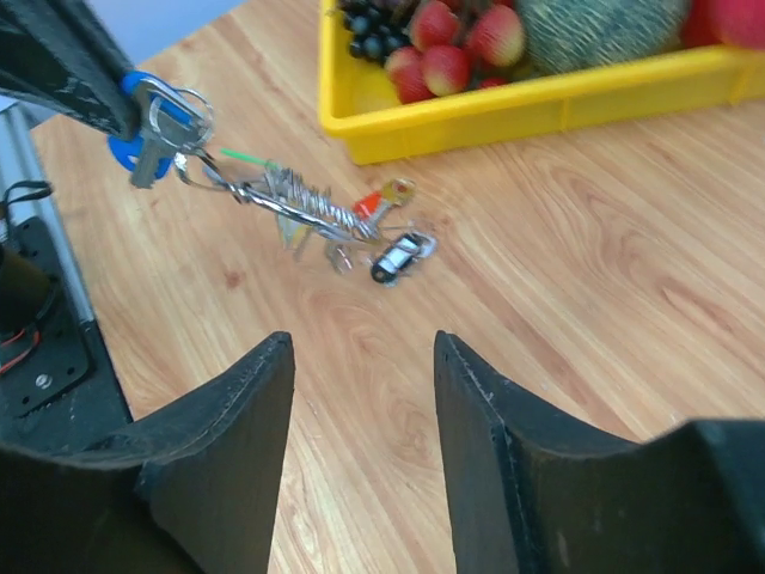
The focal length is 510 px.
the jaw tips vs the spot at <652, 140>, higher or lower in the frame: Lower.
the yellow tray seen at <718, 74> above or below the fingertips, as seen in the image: Above.
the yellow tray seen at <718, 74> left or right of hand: Right.
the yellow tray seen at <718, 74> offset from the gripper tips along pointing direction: 26.6cm.
